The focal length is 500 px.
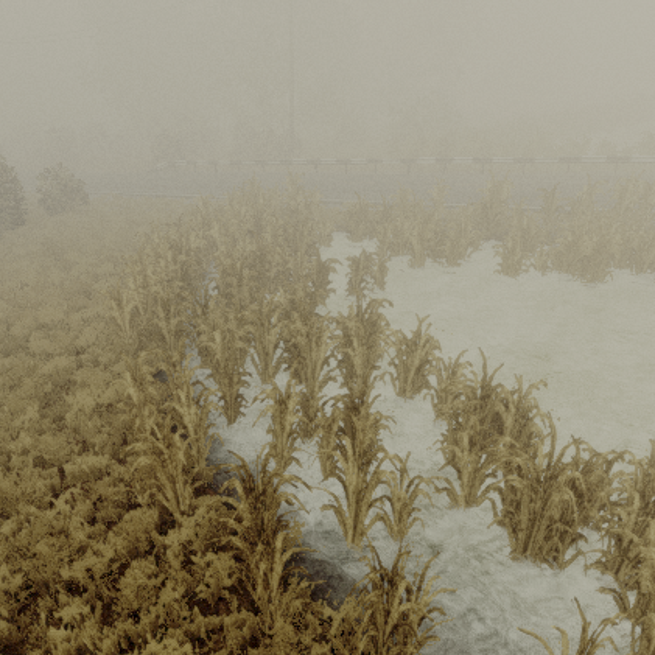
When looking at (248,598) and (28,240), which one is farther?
(28,240)

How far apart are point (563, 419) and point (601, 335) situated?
3.99m

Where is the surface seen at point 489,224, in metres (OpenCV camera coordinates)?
(5.34, -3.38, 17.74)

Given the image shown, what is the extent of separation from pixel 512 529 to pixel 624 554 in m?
1.28

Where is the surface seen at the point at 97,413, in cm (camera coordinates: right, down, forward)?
(-422, 157, 862)

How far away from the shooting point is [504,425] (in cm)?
731

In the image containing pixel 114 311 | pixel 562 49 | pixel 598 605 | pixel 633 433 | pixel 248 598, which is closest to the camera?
pixel 248 598

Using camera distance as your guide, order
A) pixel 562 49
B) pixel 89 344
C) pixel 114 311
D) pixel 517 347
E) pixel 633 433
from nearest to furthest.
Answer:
pixel 633 433
pixel 114 311
pixel 89 344
pixel 517 347
pixel 562 49

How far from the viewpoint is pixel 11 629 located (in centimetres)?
486

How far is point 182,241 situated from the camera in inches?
567

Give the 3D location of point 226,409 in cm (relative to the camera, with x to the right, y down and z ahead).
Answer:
(-180, 146, 849)

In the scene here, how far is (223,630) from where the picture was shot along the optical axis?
5087 millimetres

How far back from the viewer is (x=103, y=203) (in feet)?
92.6

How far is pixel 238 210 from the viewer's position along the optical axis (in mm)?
17963

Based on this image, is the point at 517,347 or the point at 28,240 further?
the point at 28,240

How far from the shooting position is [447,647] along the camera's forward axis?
5074 mm

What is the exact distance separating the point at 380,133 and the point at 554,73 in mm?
33626

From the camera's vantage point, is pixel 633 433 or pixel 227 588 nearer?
pixel 227 588

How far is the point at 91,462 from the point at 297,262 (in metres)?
8.19
